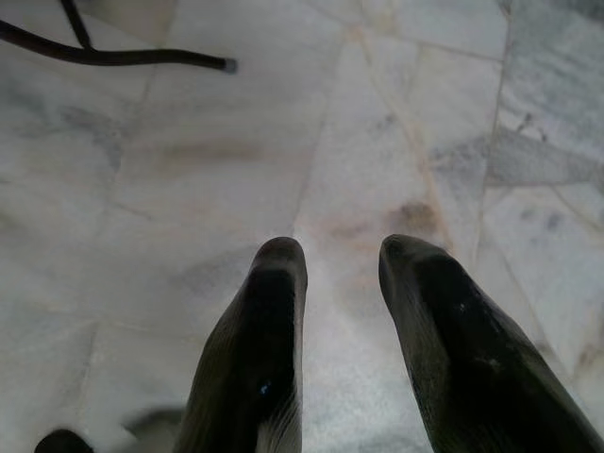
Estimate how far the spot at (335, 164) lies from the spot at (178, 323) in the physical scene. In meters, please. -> About 0.389m
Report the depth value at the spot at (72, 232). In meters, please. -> About 0.653m
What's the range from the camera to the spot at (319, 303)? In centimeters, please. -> About 64.9cm
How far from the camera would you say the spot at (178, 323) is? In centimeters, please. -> About 62.5cm
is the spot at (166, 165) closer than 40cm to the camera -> No
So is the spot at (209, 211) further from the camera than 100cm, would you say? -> No
